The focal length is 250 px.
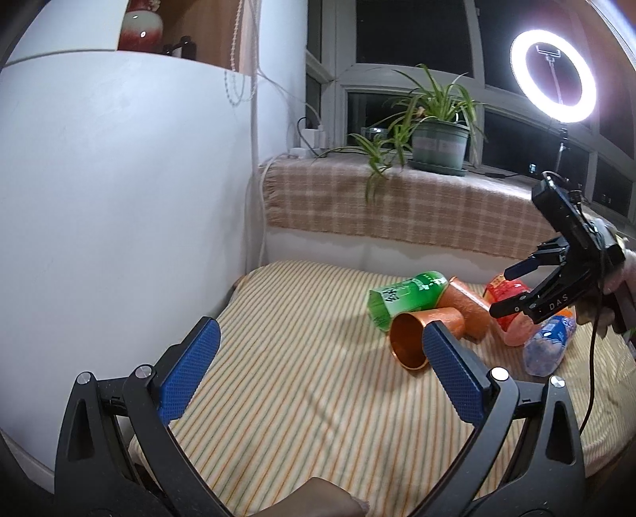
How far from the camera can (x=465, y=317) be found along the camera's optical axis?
0.286 metres

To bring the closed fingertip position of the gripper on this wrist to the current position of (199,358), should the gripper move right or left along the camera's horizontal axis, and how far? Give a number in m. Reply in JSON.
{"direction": "left", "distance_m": 0.049}

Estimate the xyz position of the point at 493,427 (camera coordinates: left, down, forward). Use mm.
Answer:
(-48, 48, 41)

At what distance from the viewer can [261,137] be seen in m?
0.468

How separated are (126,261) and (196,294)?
0.510 feet

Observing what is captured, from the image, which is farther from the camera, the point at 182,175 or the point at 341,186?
the point at 341,186

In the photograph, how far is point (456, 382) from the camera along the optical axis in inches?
2.75

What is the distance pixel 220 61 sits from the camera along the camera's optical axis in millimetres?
367

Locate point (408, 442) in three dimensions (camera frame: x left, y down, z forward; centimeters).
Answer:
(-8.8, 18.6, 17.4)

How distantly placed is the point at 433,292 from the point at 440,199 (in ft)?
0.612

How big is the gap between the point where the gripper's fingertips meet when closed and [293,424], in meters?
0.156

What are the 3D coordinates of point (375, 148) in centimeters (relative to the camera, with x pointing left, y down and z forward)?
(-9.6, -17.5, 38.5)

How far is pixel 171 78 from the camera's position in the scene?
22.1 centimetres

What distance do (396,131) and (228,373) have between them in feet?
1.467

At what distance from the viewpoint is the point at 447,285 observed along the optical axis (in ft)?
1.026

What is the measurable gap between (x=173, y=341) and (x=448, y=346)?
0.370 m

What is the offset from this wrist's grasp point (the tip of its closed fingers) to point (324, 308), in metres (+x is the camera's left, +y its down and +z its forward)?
(-0.008, 0.053, 0.245)

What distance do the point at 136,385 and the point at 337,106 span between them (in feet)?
3.966

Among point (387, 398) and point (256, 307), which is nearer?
point (387, 398)

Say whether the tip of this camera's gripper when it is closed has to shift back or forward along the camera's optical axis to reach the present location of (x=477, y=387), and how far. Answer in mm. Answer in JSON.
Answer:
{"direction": "back", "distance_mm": 72}

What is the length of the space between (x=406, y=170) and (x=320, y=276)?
260 millimetres

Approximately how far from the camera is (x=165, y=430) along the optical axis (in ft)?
0.137

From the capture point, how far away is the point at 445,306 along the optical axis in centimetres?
30.2

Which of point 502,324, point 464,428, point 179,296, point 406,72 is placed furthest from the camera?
point 406,72

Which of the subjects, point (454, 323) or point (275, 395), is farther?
point (454, 323)

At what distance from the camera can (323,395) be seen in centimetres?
23.4

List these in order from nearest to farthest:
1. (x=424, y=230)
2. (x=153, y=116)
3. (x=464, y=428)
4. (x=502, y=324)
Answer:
1. (x=464, y=428)
2. (x=153, y=116)
3. (x=502, y=324)
4. (x=424, y=230)
